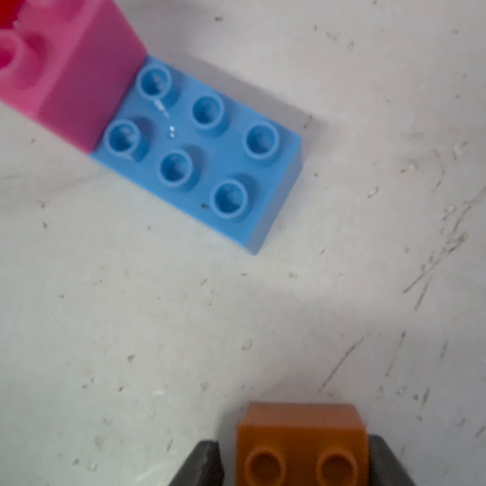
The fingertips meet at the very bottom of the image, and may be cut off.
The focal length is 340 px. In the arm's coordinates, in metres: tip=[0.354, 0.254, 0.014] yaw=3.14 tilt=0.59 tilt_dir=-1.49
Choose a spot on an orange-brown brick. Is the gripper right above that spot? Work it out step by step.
Orange-brown brick: pixel (300, 424)
Where the gripper would land: (289, 458)
Error right in the picture ≈ 0.004 m
Error up in the picture ≈ 0.013 m
Picture right, in the arm's axes = (cos(yaw), sin(yaw)) = (cos(3.14), sin(3.14)) = (-1.000, 0.002)
Picture up, in the arm's axes = (-sin(yaw), cos(yaw)) = (-0.002, -1.000)
Move = error right * picture right + error up * picture up = 0.004 * (-1.000, 0.002) + 0.013 * (-0.002, -1.000) = (-0.004, -0.013) m
New position = tip + move = (0.354, 0.254) + (-0.004, -0.013) = (0.350, 0.241) m
Length of the move = sqrt((-0.004)^2 + (-0.013)^2) = 0.014 m
Lined up (within 0.02 m)? 0.014 < 0.02, so yes
